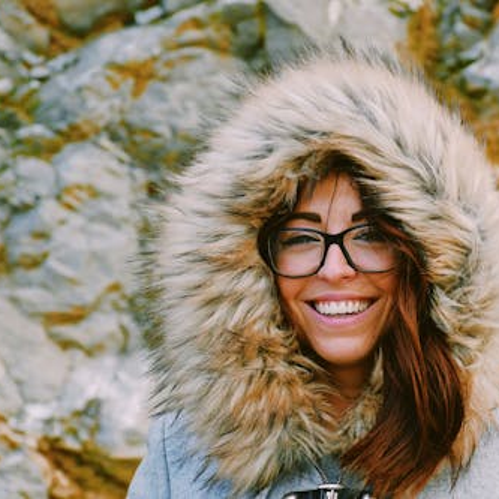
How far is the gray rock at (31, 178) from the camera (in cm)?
277.9
